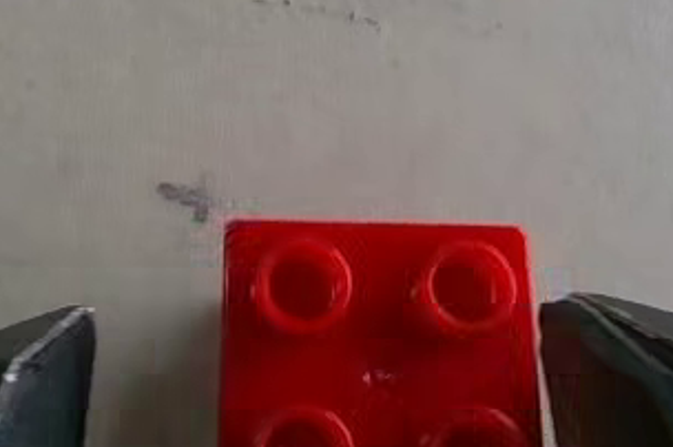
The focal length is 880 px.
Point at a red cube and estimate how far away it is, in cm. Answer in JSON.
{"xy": [377, 379], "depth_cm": 9.6}
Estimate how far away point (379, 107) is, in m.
0.129
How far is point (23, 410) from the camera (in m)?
0.076
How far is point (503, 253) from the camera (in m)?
0.102
